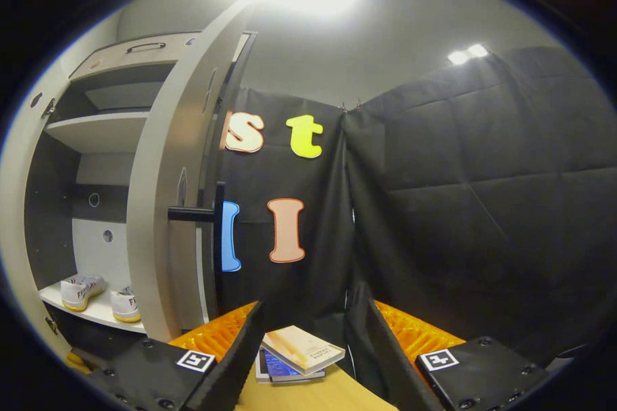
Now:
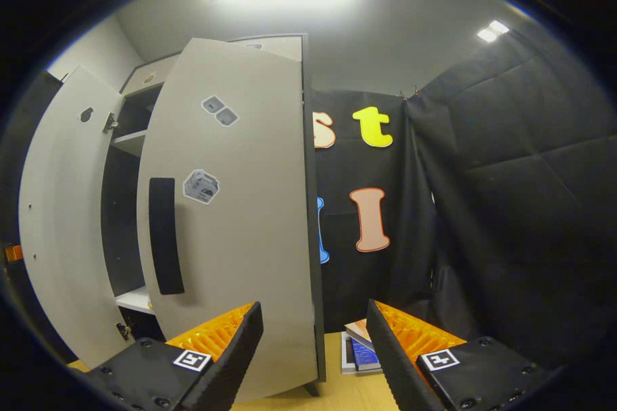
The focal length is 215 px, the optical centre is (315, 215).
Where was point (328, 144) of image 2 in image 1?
[254, 149]
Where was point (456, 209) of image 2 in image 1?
[375, 227]
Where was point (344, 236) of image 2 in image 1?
[257, 246]
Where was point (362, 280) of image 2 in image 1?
[273, 291]
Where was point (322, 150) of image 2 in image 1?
[247, 154]
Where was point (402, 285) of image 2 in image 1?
[316, 298]
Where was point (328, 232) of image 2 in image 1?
[241, 240]
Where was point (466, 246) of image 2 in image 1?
[382, 265]
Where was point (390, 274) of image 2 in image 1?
[303, 286]
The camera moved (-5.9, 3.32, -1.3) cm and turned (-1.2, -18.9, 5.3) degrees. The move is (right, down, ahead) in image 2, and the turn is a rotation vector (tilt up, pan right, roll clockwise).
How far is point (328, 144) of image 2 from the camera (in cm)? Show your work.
In image 1: (254, 149)
Lens distortion: too large to triangulate
Depth by eye: about 95.8 cm
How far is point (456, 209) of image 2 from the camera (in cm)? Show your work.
In image 1: (375, 227)
Lens distortion: too large to triangulate
Depth by eye: about 74.7 cm
